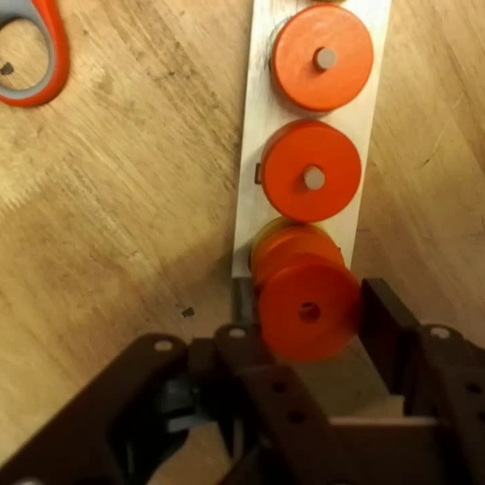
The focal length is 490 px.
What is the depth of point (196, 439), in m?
0.267
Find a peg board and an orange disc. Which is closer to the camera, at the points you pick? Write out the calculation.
Peg board: pixel (270, 112), depth ≈ 20.5 cm
Orange disc: pixel (309, 164), depth ≈ 18.5 cm
Comparison: 18.5 < 20.5
Closer: orange disc
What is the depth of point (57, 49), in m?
0.201
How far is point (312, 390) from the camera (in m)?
0.255
